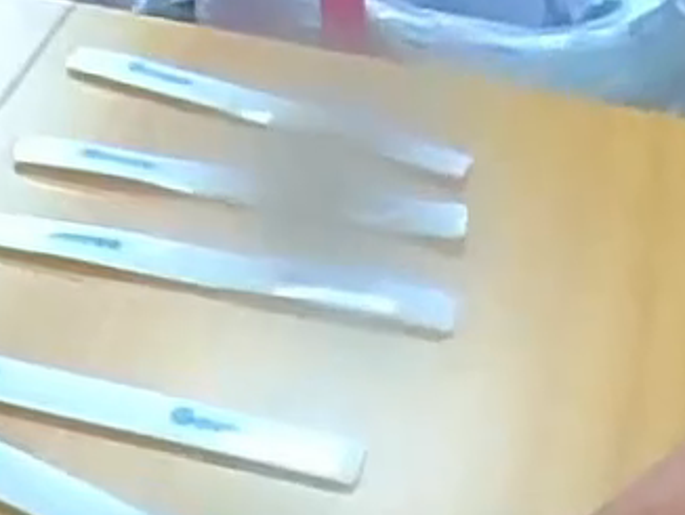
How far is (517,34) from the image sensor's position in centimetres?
118.9

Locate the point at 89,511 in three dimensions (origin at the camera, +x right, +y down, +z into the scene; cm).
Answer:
(-5.1, 5.2, 27.4)

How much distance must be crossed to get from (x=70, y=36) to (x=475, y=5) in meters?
0.858

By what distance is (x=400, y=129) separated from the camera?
0.370m

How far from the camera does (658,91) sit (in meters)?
1.271

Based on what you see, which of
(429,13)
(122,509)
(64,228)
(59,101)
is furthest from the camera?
(429,13)

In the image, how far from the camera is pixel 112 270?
329 mm

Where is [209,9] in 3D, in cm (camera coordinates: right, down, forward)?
(-12.9, -24.0, 132.5)

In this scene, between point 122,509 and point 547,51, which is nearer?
point 122,509

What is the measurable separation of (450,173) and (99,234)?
9.6cm

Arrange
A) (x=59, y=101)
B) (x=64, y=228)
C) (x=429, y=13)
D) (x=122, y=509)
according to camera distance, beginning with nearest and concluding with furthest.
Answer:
(x=122, y=509), (x=64, y=228), (x=59, y=101), (x=429, y=13)

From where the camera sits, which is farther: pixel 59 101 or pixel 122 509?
pixel 59 101

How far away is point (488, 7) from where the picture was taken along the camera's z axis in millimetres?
1214

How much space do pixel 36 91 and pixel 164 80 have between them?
36mm

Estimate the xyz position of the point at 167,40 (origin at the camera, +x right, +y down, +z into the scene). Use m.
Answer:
(-0.052, -0.064, 0.405)

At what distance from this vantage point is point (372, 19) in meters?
1.182

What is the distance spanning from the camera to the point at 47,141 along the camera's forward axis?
0.364 metres

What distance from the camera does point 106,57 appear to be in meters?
0.389

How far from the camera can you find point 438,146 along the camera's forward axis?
0.370 metres

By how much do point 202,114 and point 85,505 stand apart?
0.137 metres

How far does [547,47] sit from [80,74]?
84.8 centimetres

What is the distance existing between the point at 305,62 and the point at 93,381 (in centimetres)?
14.3
